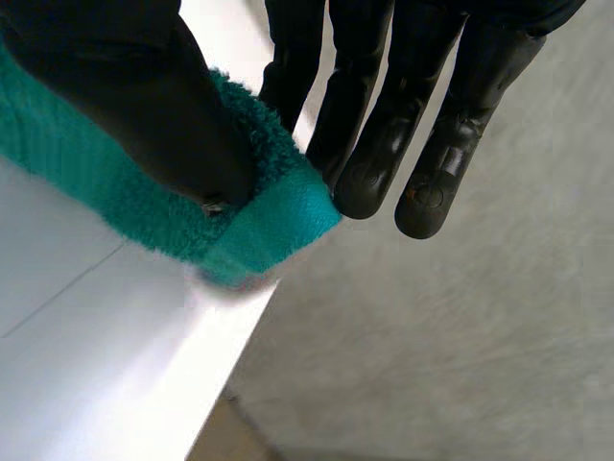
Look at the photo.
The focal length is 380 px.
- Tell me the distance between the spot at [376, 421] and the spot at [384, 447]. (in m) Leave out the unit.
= 0.113
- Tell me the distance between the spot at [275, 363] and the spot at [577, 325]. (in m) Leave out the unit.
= 0.700
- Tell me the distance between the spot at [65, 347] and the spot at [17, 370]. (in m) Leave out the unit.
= 0.023
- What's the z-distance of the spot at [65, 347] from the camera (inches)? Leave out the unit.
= 7.9
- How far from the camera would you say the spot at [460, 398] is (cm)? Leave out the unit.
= 91.2
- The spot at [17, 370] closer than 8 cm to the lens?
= No
